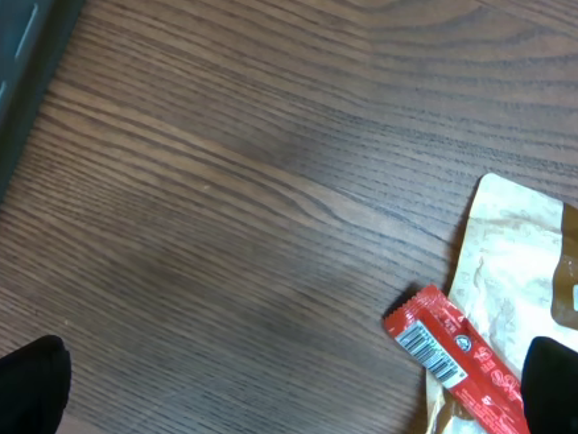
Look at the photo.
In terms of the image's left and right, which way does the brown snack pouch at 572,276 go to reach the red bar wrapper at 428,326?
left
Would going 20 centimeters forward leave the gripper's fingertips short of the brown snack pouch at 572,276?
nope
